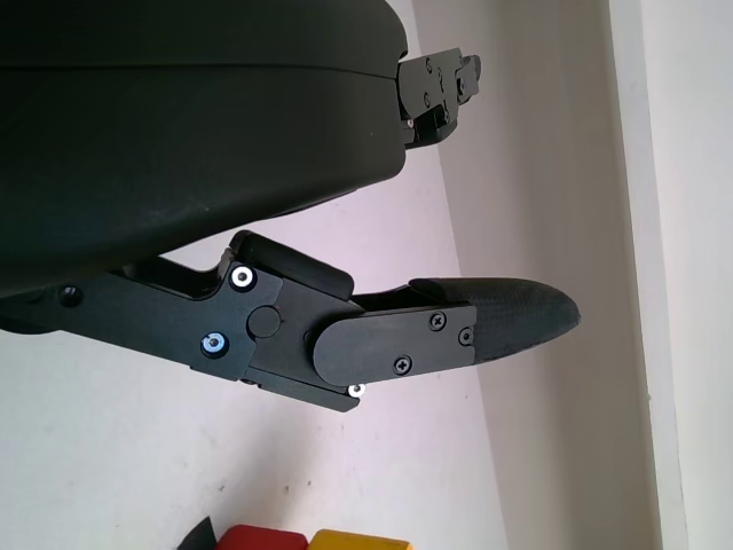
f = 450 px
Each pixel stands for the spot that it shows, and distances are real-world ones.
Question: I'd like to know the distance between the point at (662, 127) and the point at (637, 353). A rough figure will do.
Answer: approximately 25 centimeters

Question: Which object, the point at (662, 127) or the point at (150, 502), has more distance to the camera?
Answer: the point at (662, 127)

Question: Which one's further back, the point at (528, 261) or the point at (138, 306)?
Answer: the point at (528, 261)

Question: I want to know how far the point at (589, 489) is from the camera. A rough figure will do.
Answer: approximately 61 centimeters

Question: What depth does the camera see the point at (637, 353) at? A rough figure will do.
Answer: approximately 52 centimeters

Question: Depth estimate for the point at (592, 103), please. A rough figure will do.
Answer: approximately 46 centimeters

